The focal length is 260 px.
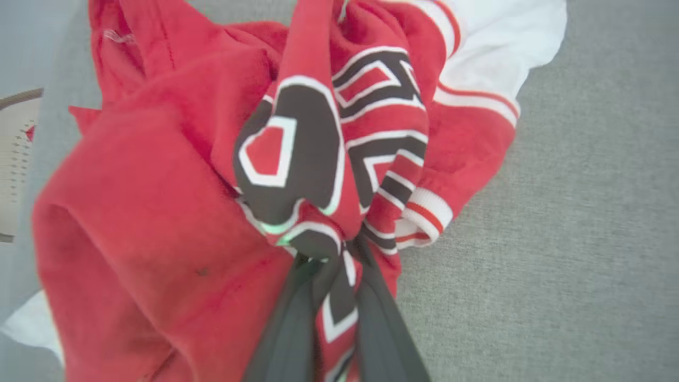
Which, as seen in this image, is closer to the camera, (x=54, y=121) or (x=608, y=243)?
(x=608, y=243)

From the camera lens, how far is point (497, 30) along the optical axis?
0.140 metres

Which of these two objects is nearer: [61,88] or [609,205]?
[609,205]

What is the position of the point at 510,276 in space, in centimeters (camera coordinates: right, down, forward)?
(9.1, 5.0, 13.5)

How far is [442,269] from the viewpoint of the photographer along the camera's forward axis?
137 mm

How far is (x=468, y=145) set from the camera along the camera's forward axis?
0.410 ft

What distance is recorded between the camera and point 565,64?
0.158m

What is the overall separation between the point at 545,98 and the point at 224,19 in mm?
216

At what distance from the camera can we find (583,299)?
131 mm

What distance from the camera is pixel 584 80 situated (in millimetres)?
155

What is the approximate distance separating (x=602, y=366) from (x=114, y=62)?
314 mm

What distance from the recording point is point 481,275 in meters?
0.136

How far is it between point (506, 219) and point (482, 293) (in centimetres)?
4.2

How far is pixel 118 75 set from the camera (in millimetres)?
139

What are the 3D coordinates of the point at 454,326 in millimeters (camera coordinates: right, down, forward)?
(61, 75, 133)

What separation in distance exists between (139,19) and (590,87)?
26.7cm
